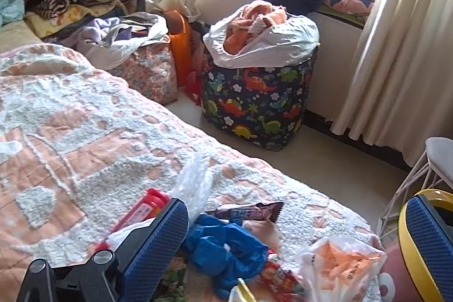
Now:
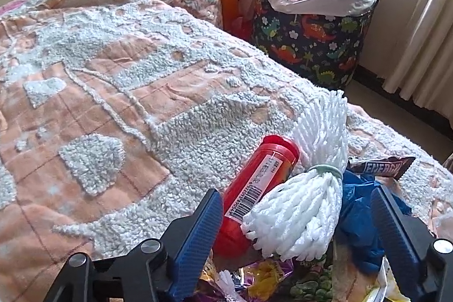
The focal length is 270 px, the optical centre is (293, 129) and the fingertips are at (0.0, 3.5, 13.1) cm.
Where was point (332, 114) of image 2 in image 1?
[192, 171]
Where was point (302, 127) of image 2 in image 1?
[177, 182]
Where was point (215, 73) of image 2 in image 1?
[126, 139]
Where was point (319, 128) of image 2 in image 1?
[181, 183]
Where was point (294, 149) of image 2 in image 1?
[165, 199]
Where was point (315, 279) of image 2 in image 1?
[171, 295]
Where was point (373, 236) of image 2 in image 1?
[222, 268]
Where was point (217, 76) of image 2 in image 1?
[126, 142]
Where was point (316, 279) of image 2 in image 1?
[172, 296]
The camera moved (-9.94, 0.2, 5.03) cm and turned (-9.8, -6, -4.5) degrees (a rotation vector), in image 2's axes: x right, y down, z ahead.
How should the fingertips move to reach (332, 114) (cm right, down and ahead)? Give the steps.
In image 1: (192, 171)
Lens distortion: small
Without the rotation = (192, 171) rotated by (9.8, 6, 4.5) degrees = (223, 117)
Disparity in x = 223 - 332 = -109 px
Pixels from centre = 223 - 293 = -70 px
Depth = (focal length * move right - pixels from centre * move ahead) / disparity = (270 * (-9.94) - (-70) * 5.03) / (-109) = (-2683.8 - (-352.1)) / (-109) = -2331.7 / (-109) = 21.4 cm
Right of the camera = (x - centre x) * depth / focal length = (332 - 293) * 21.4 / 270 = 3.1 cm
Down from the camera = (y - centre y) * depth / focal length = (114 - 129) * 21.4 / 270 = -1.2 cm
Offset = (right, down, depth) - fingertips = (3.1, -1.2, 21.4) - (0.0, 3.5, 13.1) = (3.1, -4.7, 8.3) cm
Is that point where the fingertips would close? no
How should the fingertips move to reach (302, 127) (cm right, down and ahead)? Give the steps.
In image 1: (177, 182)
Lens distortion: too large to triangulate
Depth ≈ 20.8 cm
Right of the camera = (x - centre x) * depth / focal length = (302 - 293) * 20.8 / 270 = 0.7 cm
Down from the camera = (y - centre y) * depth / focal length = (127 - 129) * 20.8 / 270 = -0.2 cm
Offset = (right, down, depth) - fingertips = (0.7, -0.2, 20.8) - (0.0, 3.5, 13.1) = (0.7, -3.7, 7.7) cm
Is that point where the fingertips would close? no
